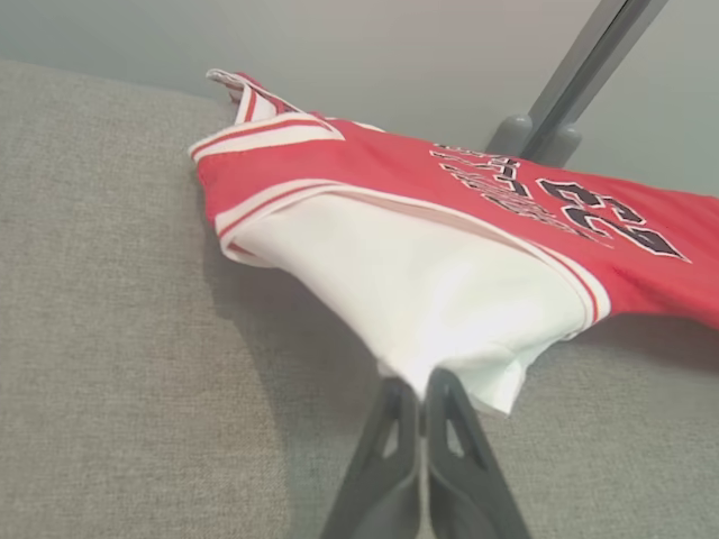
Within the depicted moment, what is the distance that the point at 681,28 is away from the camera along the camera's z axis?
57.3 centimetres

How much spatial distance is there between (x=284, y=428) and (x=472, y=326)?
0.090m

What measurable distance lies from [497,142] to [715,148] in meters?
0.314

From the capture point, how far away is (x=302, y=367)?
21.4 centimetres

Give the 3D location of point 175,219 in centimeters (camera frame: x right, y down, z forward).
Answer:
(-7.6, -2.0, 24.8)

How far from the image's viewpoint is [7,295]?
20.5cm

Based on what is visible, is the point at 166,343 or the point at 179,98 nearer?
the point at 166,343

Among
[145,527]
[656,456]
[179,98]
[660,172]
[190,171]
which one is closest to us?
[145,527]

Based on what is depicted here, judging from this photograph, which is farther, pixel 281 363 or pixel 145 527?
pixel 281 363

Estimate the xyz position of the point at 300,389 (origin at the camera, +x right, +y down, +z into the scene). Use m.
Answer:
(-0.022, 0.045, 0.208)

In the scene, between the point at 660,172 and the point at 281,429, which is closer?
the point at 281,429

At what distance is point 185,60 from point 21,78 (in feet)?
0.937

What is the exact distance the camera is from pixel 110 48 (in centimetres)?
54.0

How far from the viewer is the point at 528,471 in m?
0.209

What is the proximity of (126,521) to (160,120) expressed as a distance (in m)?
0.195

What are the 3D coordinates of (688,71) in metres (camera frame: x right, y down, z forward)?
(0.373, -0.228, 0.613)

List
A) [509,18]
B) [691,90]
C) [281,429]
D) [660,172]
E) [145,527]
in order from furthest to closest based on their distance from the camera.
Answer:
[660,172]
[691,90]
[509,18]
[281,429]
[145,527]

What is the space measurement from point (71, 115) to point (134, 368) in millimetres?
142

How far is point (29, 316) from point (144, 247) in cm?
4.9

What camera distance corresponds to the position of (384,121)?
0.632 meters

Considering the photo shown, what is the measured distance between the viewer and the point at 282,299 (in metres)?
0.233

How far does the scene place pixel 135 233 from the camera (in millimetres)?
238

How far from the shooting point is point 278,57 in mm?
564
